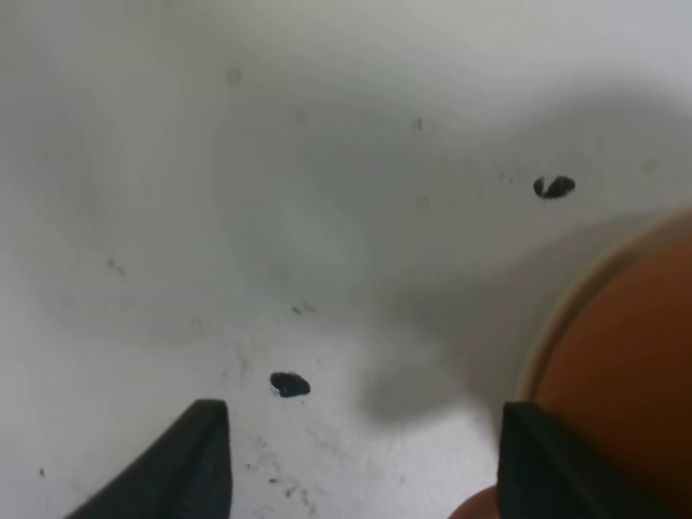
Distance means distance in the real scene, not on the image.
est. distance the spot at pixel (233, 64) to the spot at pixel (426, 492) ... 0.112m
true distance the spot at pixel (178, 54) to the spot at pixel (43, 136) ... 0.035m
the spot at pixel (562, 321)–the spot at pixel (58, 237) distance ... 0.117m
